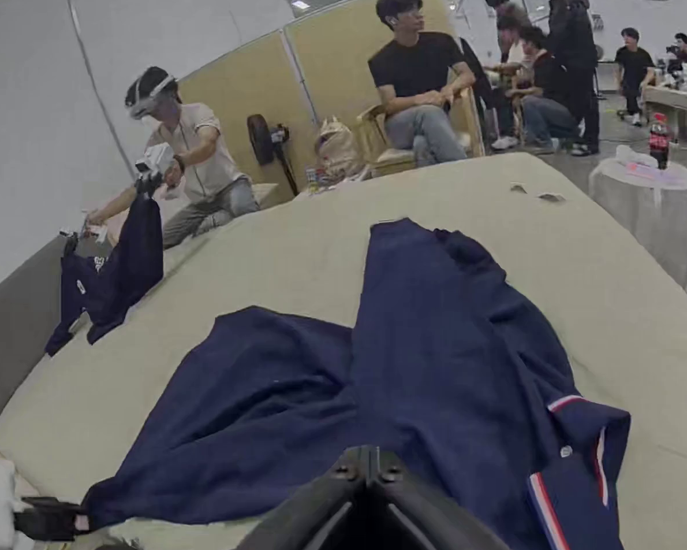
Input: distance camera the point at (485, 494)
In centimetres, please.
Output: 20 cm
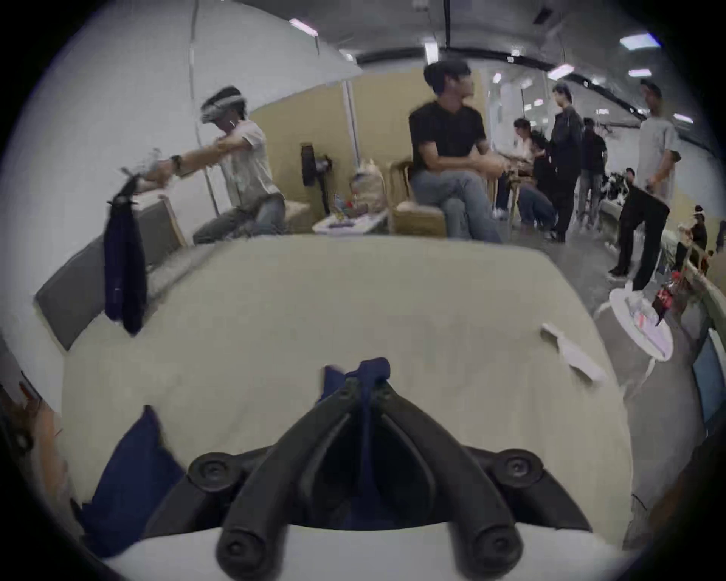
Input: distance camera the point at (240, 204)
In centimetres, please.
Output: 113 cm
